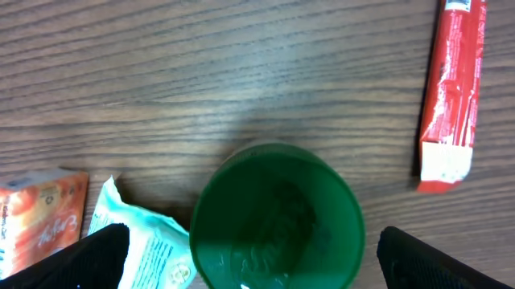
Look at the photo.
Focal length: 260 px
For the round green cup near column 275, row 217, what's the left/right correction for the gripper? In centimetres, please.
Right: 0.7 centimeters
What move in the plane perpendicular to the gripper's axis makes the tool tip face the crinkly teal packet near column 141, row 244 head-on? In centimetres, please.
Left: 6.9 centimeters, then down: 5.0 centimeters
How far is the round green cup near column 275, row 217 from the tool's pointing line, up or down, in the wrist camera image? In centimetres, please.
Up: 0.9 centimeters
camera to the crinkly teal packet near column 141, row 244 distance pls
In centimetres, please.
About 15.7 centimeters
